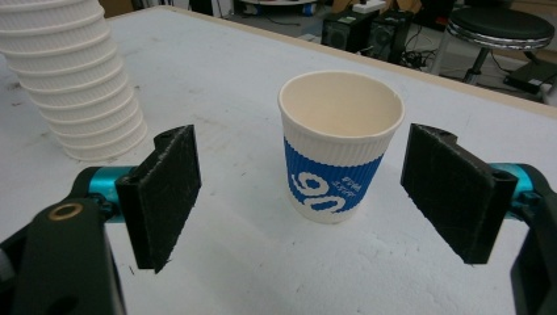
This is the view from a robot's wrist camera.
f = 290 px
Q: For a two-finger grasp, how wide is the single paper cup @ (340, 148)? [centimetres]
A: 6.6 cm
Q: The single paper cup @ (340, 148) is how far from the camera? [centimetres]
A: 15.4 cm
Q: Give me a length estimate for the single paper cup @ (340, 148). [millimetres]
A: 104 mm
